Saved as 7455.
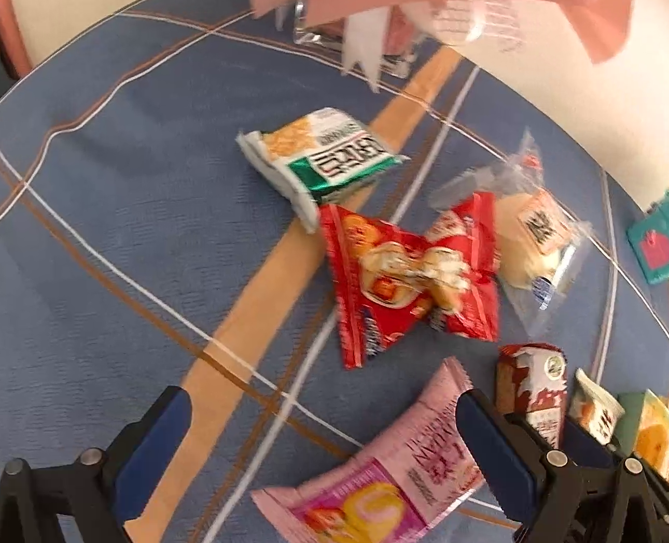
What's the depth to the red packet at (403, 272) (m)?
0.121

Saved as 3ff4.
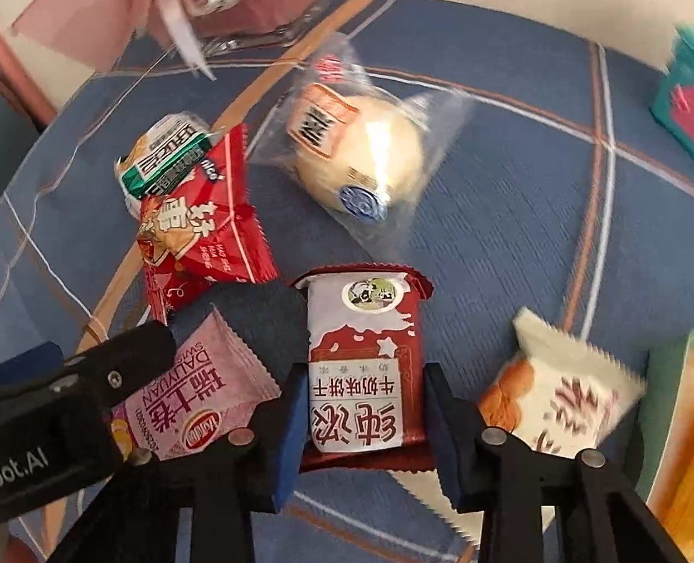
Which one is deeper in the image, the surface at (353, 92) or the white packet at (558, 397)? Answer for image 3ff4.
surface at (353, 92)

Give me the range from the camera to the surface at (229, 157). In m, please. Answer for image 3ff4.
0.134

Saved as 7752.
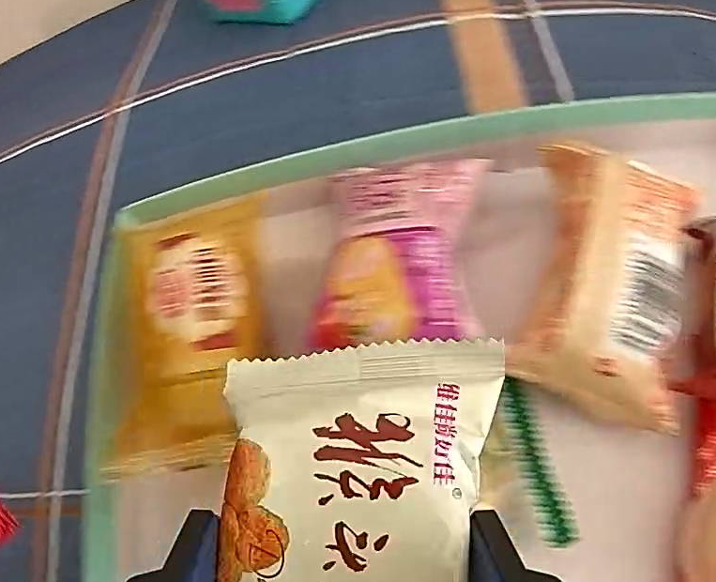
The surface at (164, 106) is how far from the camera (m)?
0.312

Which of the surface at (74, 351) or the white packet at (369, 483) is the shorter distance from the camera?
white packet at (369, 483)

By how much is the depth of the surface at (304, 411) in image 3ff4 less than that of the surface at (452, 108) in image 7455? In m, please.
0.134

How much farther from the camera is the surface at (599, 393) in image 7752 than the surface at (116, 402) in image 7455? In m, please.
0.048

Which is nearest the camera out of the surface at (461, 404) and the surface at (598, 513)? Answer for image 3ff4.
surface at (598, 513)

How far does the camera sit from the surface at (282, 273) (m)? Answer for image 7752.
0.230

